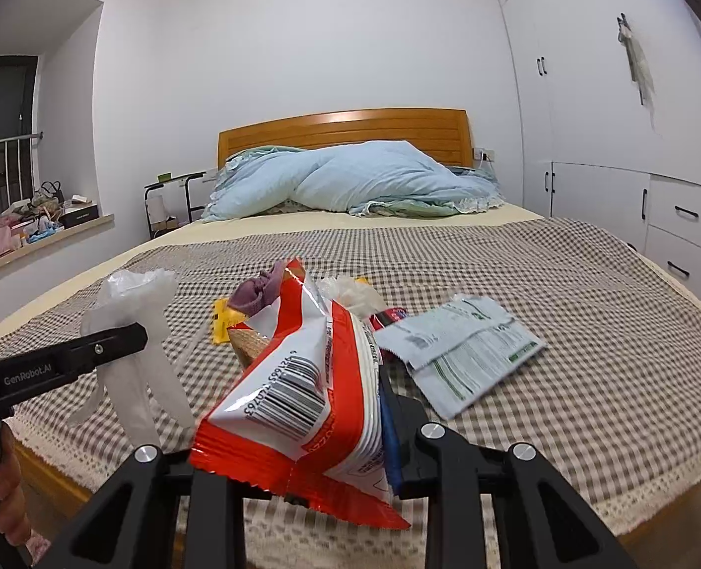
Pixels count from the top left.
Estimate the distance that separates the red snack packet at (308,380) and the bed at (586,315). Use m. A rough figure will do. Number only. 0.43
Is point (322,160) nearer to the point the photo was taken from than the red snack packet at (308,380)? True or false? false
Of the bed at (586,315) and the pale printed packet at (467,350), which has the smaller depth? pale printed packet
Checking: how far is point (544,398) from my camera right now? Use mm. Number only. 214
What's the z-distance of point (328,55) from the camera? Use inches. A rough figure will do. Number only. 68
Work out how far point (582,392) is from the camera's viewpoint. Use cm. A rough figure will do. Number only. 21
